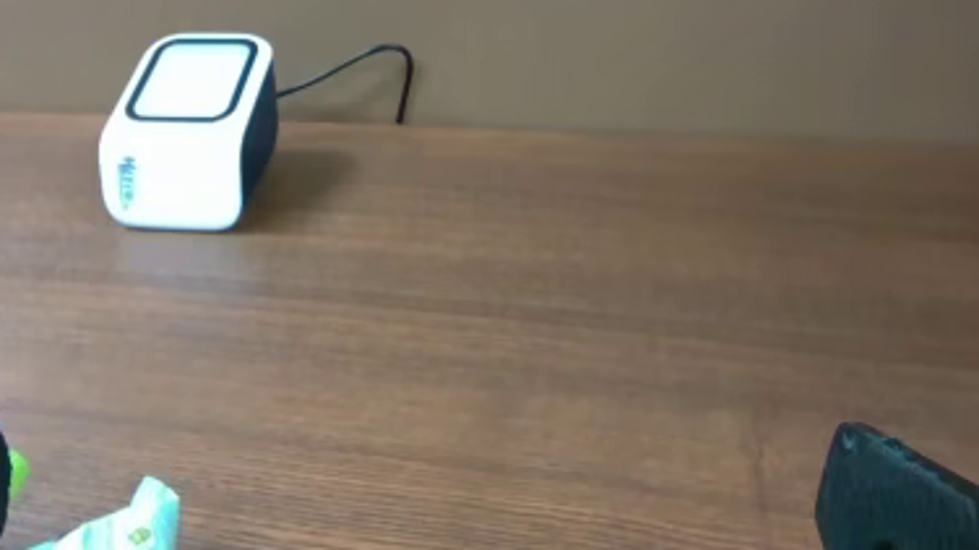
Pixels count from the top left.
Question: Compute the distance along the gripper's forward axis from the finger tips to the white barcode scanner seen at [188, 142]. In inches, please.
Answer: 14.8 in

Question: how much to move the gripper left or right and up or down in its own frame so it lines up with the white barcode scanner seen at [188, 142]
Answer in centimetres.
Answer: left 13.4 cm, down 12.8 cm

